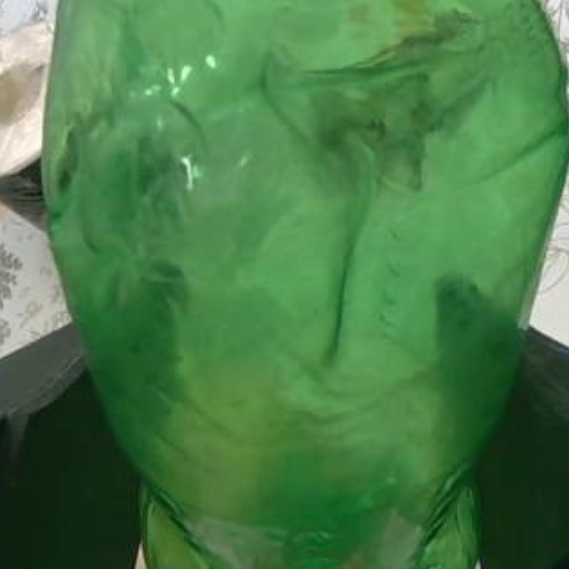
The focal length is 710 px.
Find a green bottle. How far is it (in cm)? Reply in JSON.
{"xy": [305, 134], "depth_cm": 5.9}
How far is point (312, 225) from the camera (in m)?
0.059
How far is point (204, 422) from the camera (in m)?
0.066
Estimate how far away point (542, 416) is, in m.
0.085
